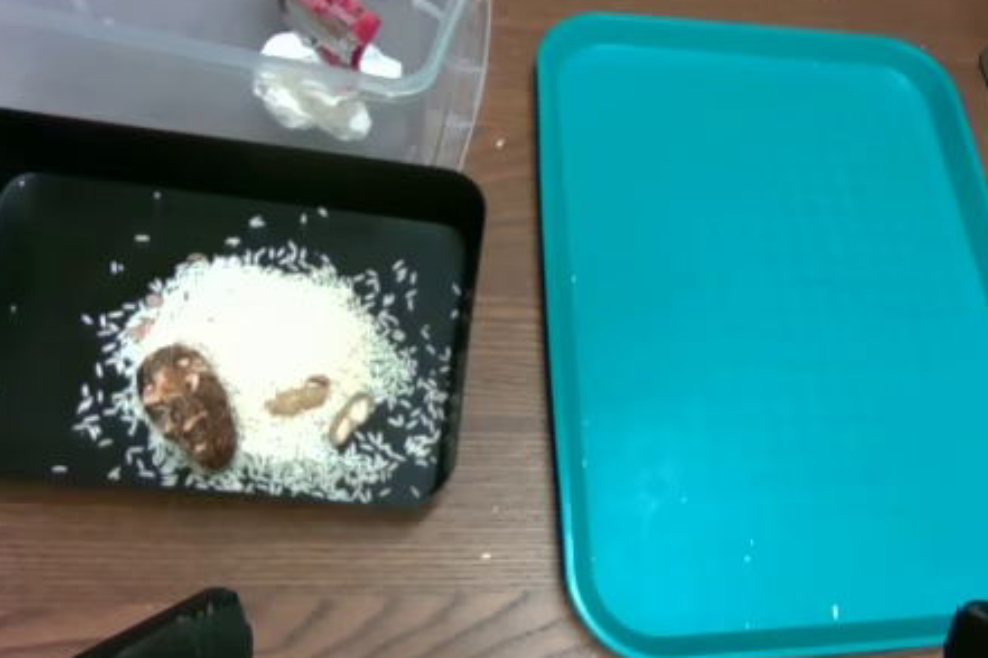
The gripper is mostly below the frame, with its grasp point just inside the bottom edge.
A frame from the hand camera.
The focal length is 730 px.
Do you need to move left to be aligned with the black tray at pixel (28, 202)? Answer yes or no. Yes.
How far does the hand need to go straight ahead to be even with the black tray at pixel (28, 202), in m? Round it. 0.31 m.
